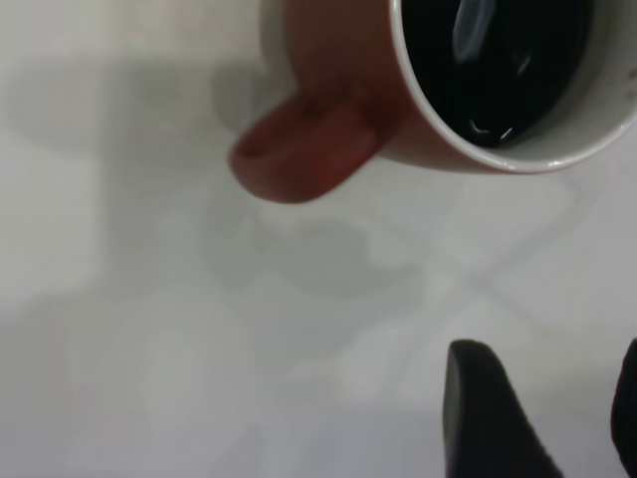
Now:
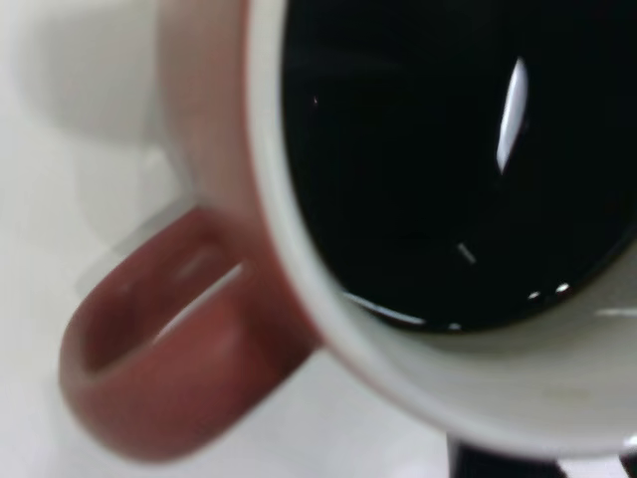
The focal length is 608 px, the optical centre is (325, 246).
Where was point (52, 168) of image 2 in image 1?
out of view
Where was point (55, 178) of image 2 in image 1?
out of view
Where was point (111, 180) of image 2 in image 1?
out of view
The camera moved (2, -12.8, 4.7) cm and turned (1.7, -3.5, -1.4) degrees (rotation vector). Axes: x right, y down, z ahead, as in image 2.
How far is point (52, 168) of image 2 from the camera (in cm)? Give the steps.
Same point in image 1: out of view, so can't triangulate
Depth ≈ 14.7 cm
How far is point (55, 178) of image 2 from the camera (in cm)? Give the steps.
Same point in image 1: out of view, so can't triangulate
Depth ≈ 14.8 cm
